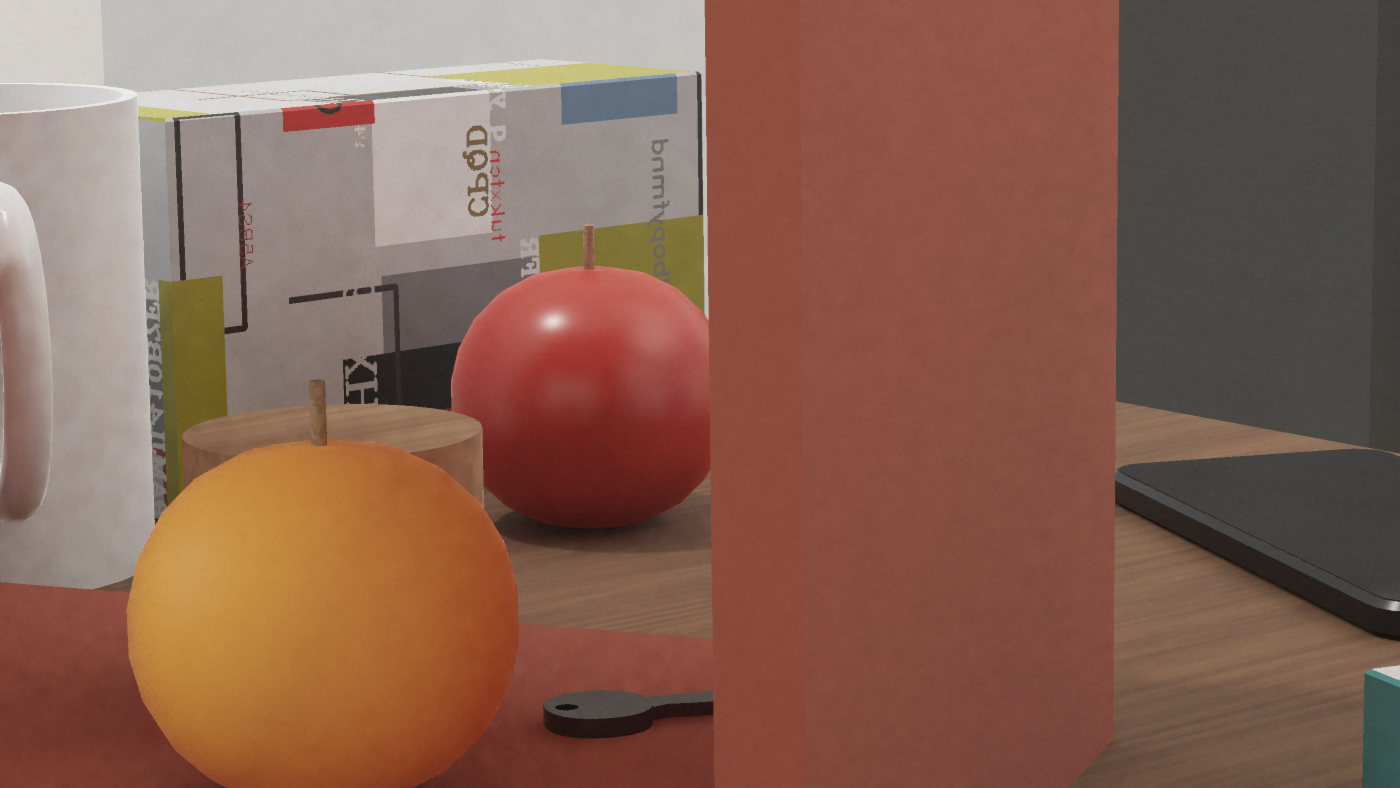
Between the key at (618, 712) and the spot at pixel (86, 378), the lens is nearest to the key at (618, 712).
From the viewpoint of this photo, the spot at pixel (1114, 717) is 25.2 inches away.
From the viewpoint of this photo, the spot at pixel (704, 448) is 31.2 inches away.
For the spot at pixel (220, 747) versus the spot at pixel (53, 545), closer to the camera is the spot at pixel (220, 747).
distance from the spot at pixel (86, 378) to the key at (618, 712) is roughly 8.1 inches
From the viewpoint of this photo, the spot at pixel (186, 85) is 145.0 inches away.
